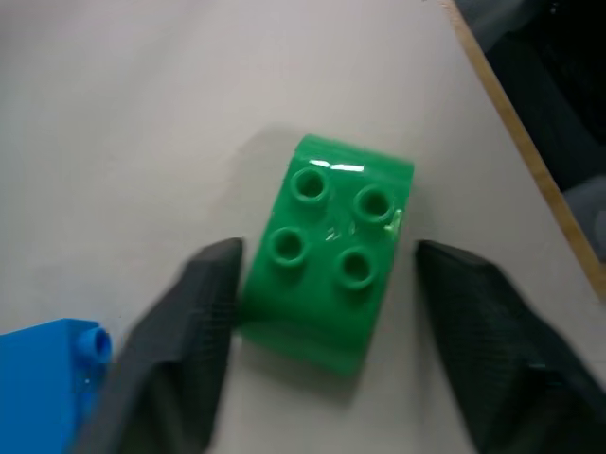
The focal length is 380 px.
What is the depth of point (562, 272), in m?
0.096
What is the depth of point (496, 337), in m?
0.066
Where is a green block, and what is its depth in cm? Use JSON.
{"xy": [314, 288], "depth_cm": 8.2}
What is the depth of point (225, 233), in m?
0.108
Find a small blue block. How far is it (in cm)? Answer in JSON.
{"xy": [53, 363], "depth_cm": 8.6}
